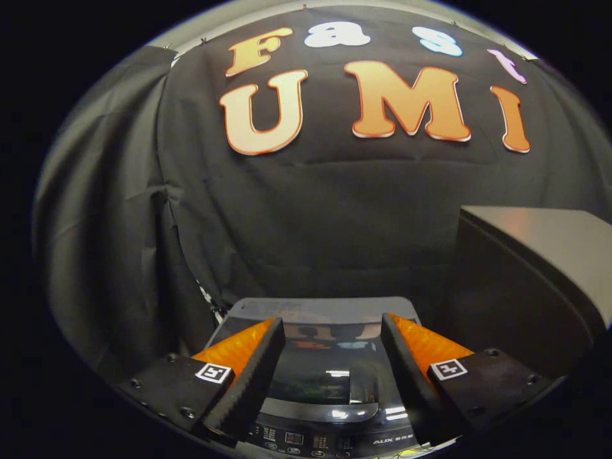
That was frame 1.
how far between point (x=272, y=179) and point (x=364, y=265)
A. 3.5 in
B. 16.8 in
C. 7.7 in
B
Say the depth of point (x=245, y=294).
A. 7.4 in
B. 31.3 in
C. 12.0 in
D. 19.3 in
B
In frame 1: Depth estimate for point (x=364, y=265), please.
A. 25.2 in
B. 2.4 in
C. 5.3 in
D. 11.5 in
A
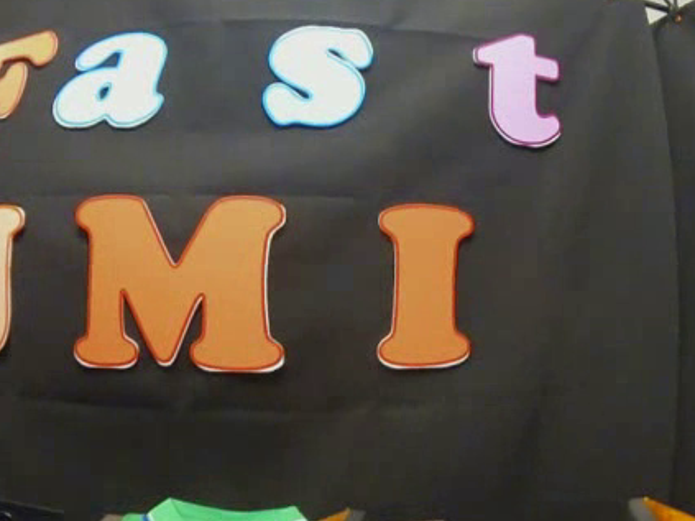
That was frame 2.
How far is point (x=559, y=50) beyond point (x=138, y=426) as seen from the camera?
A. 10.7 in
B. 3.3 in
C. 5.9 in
A
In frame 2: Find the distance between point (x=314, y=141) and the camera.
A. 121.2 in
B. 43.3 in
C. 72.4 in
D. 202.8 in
B
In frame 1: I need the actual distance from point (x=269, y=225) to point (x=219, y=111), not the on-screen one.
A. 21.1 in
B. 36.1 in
A
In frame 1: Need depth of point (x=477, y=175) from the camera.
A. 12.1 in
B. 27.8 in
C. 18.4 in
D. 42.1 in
C
